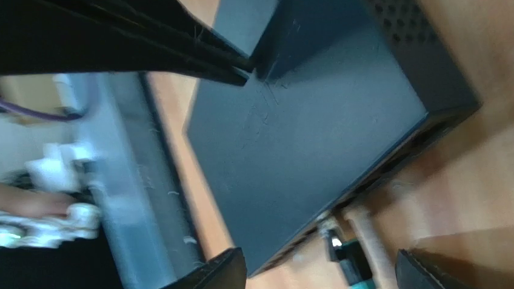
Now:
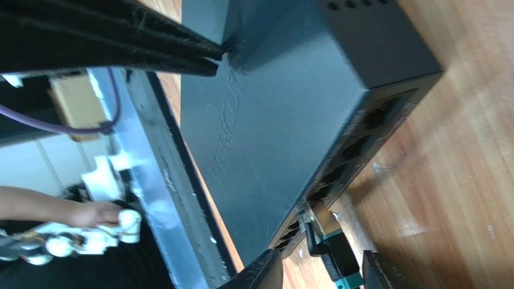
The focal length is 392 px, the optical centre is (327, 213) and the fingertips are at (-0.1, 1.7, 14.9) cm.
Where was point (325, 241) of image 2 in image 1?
[345, 248]
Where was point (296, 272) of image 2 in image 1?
[289, 276]
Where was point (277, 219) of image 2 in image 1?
[298, 224]
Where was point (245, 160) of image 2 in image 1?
[268, 166]
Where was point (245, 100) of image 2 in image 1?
[279, 111]
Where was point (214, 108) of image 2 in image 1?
[237, 115]
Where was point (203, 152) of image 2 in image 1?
[212, 155]
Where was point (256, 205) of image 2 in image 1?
[273, 209]
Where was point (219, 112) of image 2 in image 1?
[242, 119]
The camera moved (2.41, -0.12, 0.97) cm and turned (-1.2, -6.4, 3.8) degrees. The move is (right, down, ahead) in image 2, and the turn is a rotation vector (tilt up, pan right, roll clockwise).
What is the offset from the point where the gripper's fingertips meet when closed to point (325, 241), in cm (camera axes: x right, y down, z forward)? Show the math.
Same point in image 1: (345, 248)
Lens distortion: small
Corrected for the turn = (345, 248) rotated by (1.2, 6.4, -3.8) degrees = (391, 237)
Parallax in x = 391 − 325 = 66 px
Pixels from centre = 391 − 327 = 64 px
Depth = (focal length × move right − pixels from centre × move ahead) / parallax = (392 × 2.41 − 64 × 0.97) / 66 = (944.72 − 62.08) / 66 = 882.64 / 66 = 13.4 cm
Right of the camera = (x − centre x) × depth / focal length = (325 − 327) × 13.4 / 392 = -0.1 cm
Down from the camera = (y − centre y) × depth / focal length = (241 − 213) × 13.4 / 392 = 1.0 cm
Offset = (right, down, depth) − fingertips = (-0.1, 1.0, 13.4) − (-0.1, 1.7, 14.9) = (0.0, -0.7, -1.5) cm
Is that point where the fingertips would close? maybe
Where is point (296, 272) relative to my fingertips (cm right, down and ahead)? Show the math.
Same point in image 1: (289, 276)
Lens distortion: small
Corrected for the turn = (289, 276) rotated by (1.2, 6.4, -3.8) degrees = (337, 268)
Parallax in x = 337 − 296 = 41 px
Pixels from centre = 337 − 327 = 10 px
Depth = (focal length × move right − pixels from centre × move ahead) / parallax = (392 × 2.41 − 10 × 0.97) / 41 = (944.72 − 9.7) / 41 = 935.02 / 41 = 22.8 cm
Right of the camera = (x − centre x) × depth / focal length = (296 − 327) × 22.8 / 392 = -1.8 cm
Down from the camera = (y − centre y) × depth / focal length = (272 − 213) × 22.8 / 392 = 3.4 cm
Offset = (right, down, depth) − fingertips = (-1.8, 3.4, 22.8) − (-0.1, 1.7, 14.9) = (-1.7, 1.7, 7.9) cm
Is that point where the fingertips would close? no
